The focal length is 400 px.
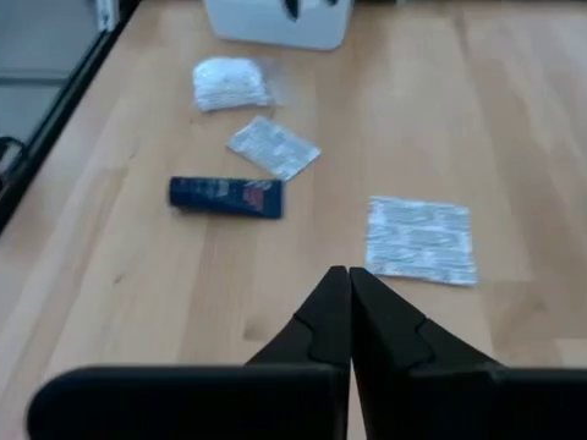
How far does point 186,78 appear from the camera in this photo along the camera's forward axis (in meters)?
0.499

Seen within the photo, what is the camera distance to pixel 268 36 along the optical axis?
525mm

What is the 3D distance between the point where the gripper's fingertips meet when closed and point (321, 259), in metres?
0.231

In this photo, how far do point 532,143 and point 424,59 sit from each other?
7.09 inches

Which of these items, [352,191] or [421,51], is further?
[421,51]

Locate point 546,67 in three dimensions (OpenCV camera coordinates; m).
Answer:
(0.322, -0.194, 0.485)

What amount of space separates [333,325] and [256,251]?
279 mm

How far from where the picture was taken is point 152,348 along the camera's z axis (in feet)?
0.988

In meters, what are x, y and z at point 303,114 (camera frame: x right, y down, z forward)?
(0.012, -0.120, 0.450)

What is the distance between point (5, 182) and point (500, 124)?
50.8 centimetres

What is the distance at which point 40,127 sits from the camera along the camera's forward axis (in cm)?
45.2

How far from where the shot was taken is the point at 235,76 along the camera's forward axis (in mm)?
466

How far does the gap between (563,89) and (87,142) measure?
0.553m

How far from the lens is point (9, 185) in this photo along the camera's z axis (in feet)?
1.281

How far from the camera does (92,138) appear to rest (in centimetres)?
44.2

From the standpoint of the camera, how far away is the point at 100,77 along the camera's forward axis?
0.510 metres

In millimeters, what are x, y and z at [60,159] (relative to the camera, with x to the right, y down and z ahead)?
(-243, -63, 425)

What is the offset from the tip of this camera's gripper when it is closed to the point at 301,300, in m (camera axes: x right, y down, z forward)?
(-0.009, 0.046, 0.209)

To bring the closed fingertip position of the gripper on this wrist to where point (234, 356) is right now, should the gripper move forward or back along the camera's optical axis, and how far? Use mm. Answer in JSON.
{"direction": "forward", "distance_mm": 186}

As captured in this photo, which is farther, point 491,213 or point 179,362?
point 491,213

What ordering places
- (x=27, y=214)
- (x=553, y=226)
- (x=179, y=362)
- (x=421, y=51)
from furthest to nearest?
1. (x=421, y=51)
2. (x=27, y=214)
3. (x=553, y=226)
4. (x=179, y=362)

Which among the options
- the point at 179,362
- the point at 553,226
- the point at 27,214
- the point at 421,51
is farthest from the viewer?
the point at 421,51

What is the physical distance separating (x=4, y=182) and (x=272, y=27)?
34.9 centimetres

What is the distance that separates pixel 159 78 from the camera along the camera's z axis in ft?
1.644

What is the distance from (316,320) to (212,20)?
550mm

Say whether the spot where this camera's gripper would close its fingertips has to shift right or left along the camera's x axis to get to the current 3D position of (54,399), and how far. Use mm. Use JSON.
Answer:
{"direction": "left", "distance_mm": 36}

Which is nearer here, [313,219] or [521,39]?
[313,219]
